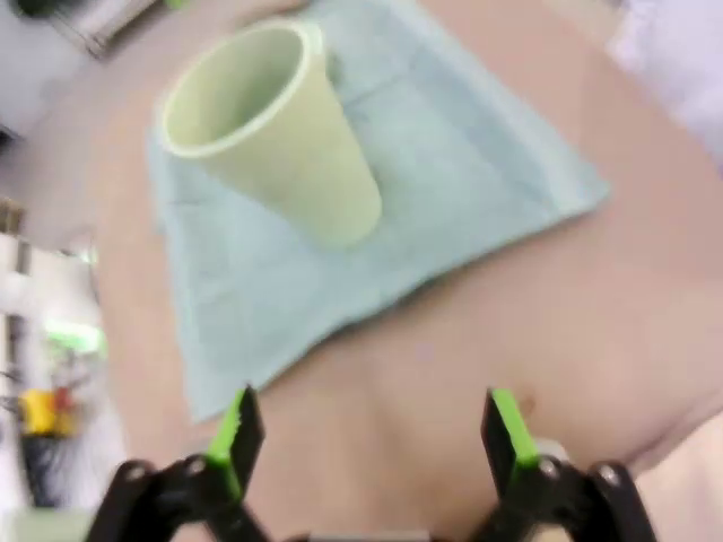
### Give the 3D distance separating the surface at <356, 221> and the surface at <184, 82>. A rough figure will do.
15 cm

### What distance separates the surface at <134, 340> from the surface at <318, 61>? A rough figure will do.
33 cm

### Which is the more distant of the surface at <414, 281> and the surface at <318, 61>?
the surface at <414, 281>

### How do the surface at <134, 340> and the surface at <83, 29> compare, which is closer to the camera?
the surface at <134, 340>

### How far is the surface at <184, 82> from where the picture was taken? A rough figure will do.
19 cm

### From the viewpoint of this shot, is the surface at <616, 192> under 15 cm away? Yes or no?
no

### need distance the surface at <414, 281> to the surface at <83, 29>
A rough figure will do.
408 cm

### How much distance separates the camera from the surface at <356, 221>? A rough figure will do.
28 cm

